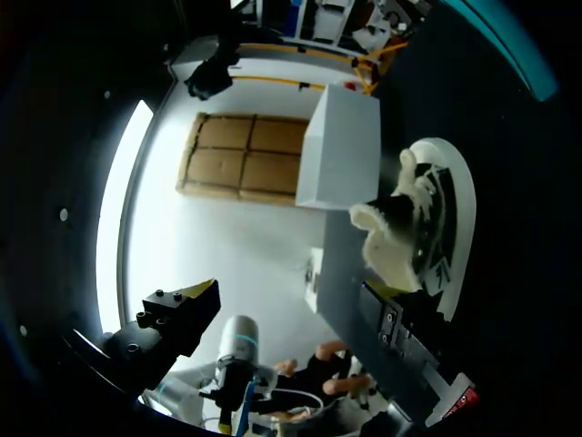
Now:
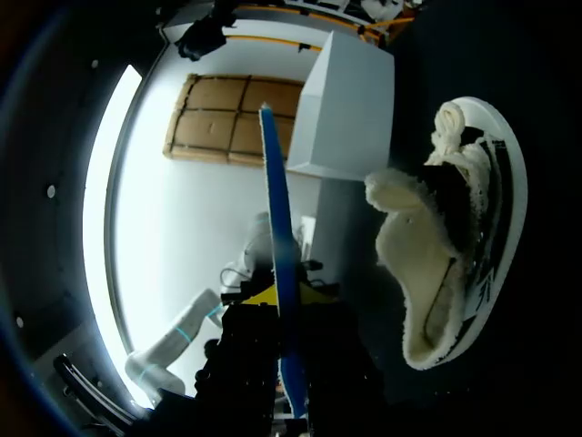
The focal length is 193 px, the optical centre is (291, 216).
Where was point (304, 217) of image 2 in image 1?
[313, 248]
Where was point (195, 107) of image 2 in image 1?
[206, 146]
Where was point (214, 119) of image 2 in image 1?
[224, 158]
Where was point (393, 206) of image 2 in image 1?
[369, 225]
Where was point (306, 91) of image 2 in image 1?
[309, 133]
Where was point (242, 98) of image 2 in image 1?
[249, 137]
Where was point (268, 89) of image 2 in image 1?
[273, 128]
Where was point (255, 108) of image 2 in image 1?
[262, 147]
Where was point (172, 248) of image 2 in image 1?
[185, 280]
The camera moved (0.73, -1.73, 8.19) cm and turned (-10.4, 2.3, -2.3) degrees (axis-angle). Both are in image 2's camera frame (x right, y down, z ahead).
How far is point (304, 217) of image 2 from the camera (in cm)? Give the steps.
In image 1: (313, 248)
Lens distortion: small
Without the rotation = (313, 248) rotated by (10.4, -2.3, 2.3) degrees = (304, 213)
Shift in y = 213 - 217 = -4 px, too small to triangulate
Estimated depth ≈ 151.9 cm
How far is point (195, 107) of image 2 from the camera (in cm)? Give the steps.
In image 1: (206, 146)
Lens distortion: too large to triangulate
Estimated depth ≈ 128.6 cm
